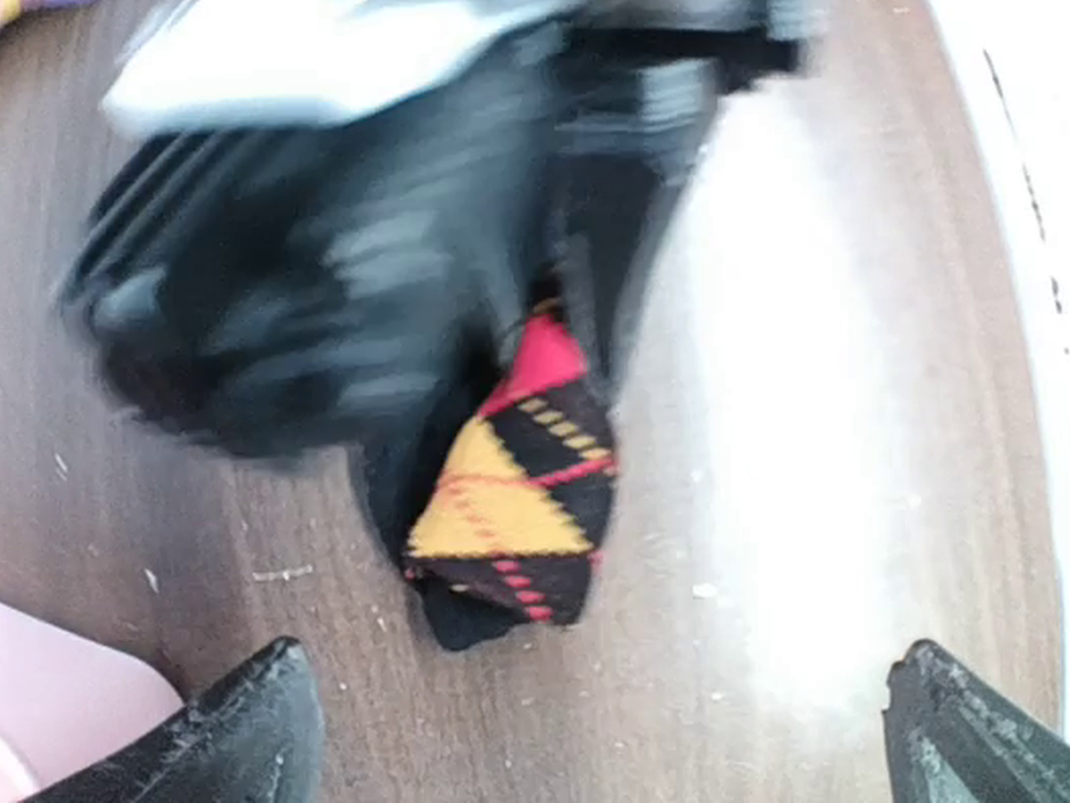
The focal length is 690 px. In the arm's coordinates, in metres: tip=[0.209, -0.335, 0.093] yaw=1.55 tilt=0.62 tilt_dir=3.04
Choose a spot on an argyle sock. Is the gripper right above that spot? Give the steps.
Argyle sock: pixel (508, 532)
Spot straight below the gripper: (587, 592)
Gap right in the image ≈ -0.018 m
Gap up in the image ≈ 0.021 m
Image right, in the arm's axes = (cos(yaw), sin(yaw)) = (cos(1.55), sin(1.55)) = (0.021, 1.000)
Image up, in the arm's axes = (-sin(yaw), cos(yaw)) = (-1.000, 0.021)
Move = gap right × image right + gap up × image up = -0.018 × (0.021, 1.000) + 0.021 × (-1.000, 0.021) = (-0.021, -0.018) m
Target = tip + move = (0.209, -0.335) + (-0.021, -0.018) = (0.188, -0.353) m
Length of the move = √((-0.021)² + (-0.018)²) = 0.028 m
Lined up (within 0.02 m)? 0.028 ≥ 0.02, so no
